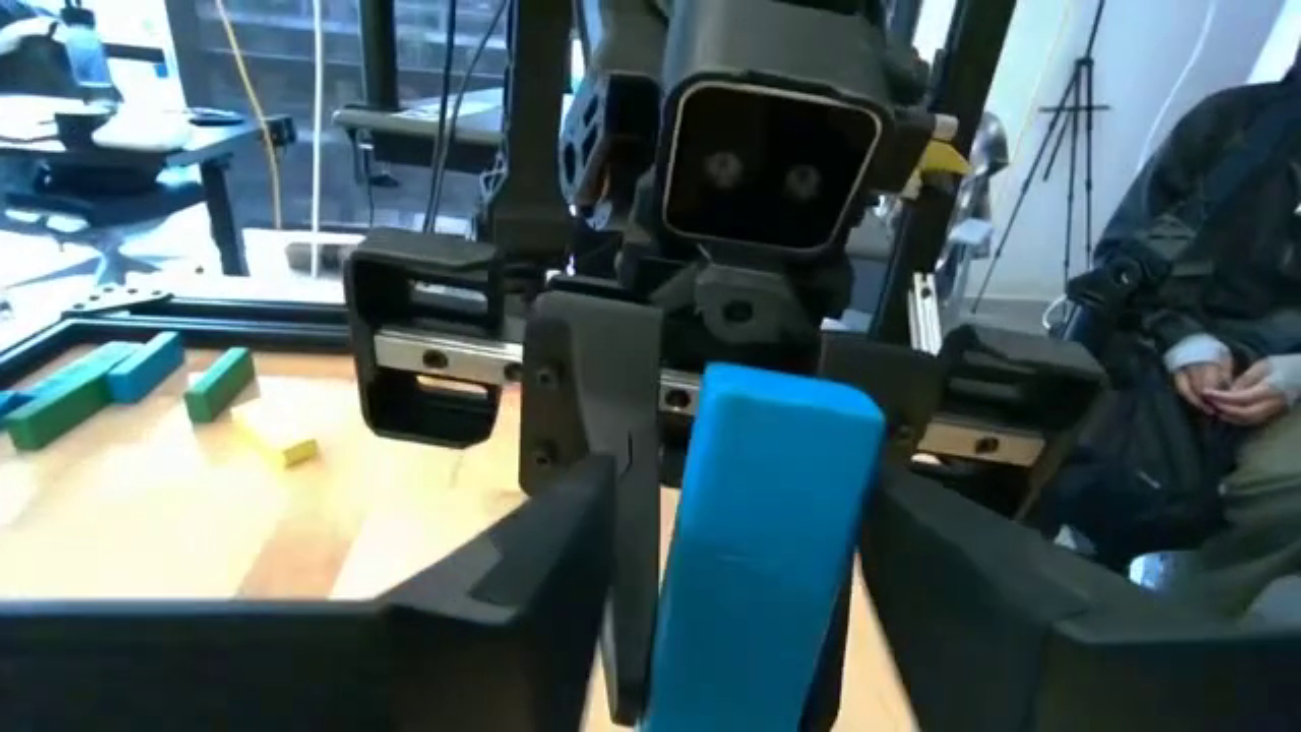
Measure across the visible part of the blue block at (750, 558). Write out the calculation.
Actual span ≈ 2.5 cm
Endpoints: (672, 544), (848, 576)
Span in pixels = √((848 - 672)² + (576 - 544)²) = 179 px
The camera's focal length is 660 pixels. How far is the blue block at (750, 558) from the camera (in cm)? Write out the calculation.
Depth = focal length · actual span / span in pixels = 660 · 2.5 / 179 = 9.2 cm
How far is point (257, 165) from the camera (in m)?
2.21
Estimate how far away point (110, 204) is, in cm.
217.2
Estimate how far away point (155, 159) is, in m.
1.50
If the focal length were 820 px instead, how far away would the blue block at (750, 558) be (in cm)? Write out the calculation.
Depth = focal length · actual span / span in pixels = 820 · 2.5 / 179 = 11.5 cm
